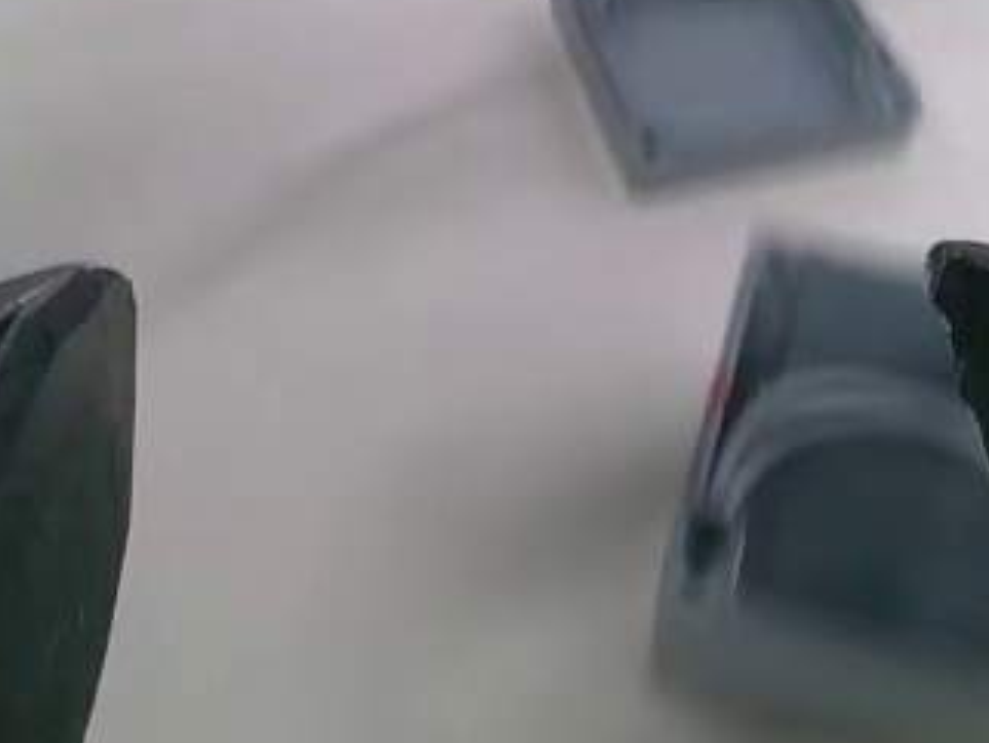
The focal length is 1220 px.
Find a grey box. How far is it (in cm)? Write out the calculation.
Pixel: (725, 50)
Edges: (582, 78), (867, 24)
Size in pixels = sqrt((867 - 582)**2 + (78 - 24)**2) = 290 px
Real size ~ 7.2 cm
Distance from the camera = focal length * real size / size in pixels = 1220 * 7.2 / 290 = 30.3 cm
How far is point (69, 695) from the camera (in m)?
0.077
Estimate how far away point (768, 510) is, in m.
0.184
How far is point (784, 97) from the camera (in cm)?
29.1
